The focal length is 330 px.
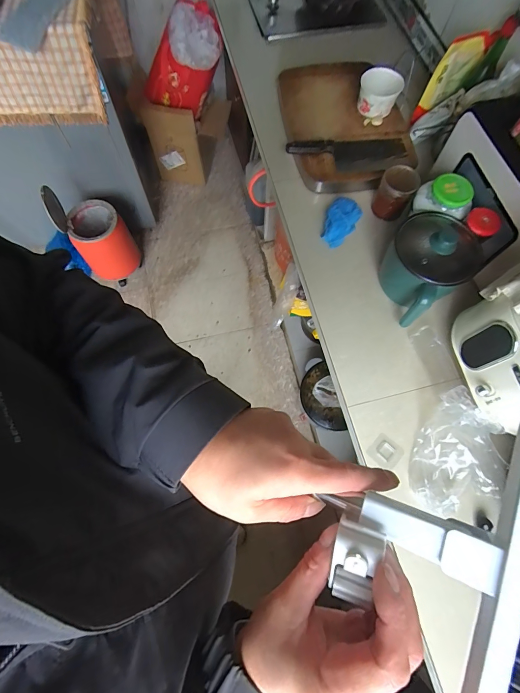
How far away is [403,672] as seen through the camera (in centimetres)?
16.7

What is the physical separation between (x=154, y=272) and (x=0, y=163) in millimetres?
649

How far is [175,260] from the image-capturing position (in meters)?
1.633

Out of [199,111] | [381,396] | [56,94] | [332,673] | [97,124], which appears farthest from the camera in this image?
[199,111]

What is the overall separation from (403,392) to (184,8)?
4.933ft

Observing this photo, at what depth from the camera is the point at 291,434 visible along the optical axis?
235 millimetres

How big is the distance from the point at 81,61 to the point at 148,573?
133.9 cm

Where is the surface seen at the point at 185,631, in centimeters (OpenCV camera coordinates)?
(-5.4, 20.7, 23.6)

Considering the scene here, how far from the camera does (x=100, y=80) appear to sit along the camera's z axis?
1027 mm

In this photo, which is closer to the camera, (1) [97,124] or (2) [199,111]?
(1) [97,124]

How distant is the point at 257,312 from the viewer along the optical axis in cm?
155.3

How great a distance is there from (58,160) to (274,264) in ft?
3.108

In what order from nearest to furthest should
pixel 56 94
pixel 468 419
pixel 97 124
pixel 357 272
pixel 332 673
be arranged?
pixel 332 673
pixel 468 419
pixel 357 272
pixel 56 94
pixel 97 124

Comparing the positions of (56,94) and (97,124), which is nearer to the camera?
(56,94)

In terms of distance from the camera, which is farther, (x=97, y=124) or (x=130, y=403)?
(x=97, y=124)

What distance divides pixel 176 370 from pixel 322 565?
16.9cm

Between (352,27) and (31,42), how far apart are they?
0.982m

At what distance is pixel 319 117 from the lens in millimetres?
861

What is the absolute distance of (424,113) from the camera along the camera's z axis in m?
0.888

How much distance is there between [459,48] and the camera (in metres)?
0.773

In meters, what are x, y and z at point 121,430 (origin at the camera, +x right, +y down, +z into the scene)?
(-0.096, 0.058, 0.225)

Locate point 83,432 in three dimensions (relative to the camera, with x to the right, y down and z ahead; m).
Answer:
(-0.123, 0.060, 0.227)

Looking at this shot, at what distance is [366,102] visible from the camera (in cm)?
84.8
